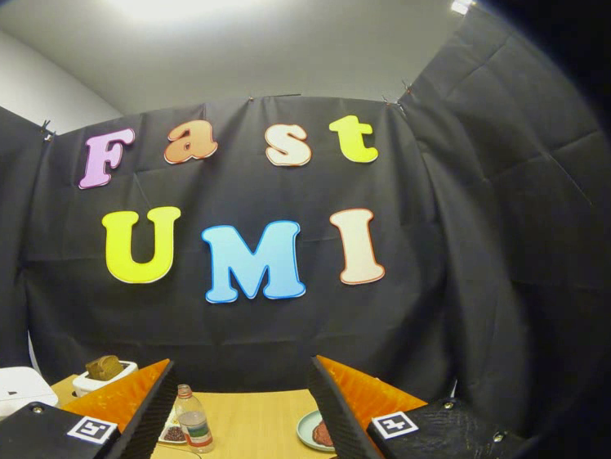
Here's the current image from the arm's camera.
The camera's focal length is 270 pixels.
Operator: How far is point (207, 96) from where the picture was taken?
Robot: Approx. 236.0 cm
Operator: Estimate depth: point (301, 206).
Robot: Approx. 97.7 cm
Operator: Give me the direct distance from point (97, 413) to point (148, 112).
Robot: Approx. 141.0 cm
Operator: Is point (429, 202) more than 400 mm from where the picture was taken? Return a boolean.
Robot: True
